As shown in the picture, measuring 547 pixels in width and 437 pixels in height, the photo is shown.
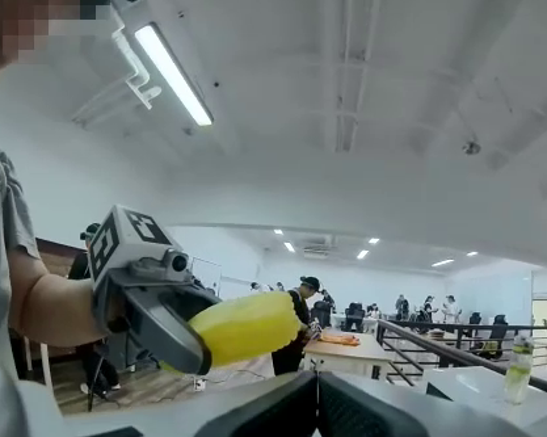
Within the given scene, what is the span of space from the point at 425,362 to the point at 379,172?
2.82m

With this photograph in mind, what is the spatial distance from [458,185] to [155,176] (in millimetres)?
4647

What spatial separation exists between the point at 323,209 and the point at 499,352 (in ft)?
12.52

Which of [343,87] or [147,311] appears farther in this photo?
[343,87]

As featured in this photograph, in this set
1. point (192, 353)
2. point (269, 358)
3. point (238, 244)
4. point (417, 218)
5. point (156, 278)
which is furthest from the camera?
point (238, 244)

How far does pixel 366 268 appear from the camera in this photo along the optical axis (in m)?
4.73

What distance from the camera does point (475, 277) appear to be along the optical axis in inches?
148.99

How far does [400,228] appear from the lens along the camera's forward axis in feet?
7.50

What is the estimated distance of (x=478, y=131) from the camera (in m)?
1.76

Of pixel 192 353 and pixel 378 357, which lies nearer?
pixel 192 353

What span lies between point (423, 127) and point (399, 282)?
400.4 cm

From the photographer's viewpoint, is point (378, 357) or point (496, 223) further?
point (496, 223)

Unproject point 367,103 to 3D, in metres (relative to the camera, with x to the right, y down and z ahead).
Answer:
(1.004, -1.403, 2.094)

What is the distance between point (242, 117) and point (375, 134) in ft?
5.80

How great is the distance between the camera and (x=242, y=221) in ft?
9.27

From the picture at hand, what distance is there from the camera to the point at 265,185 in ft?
9.57

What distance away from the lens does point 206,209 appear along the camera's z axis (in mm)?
3048

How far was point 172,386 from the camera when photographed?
167.0 cm

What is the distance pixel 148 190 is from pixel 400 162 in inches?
147.79

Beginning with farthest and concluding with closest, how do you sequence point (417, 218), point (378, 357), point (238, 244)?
point (238, 244), point (417, 218), point (378, 357)

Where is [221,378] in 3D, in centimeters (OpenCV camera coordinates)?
(-78.2, 194.3, 202.5)

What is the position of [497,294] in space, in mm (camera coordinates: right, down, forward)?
(5962, 1671, 2925)

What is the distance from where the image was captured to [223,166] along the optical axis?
322.9cm
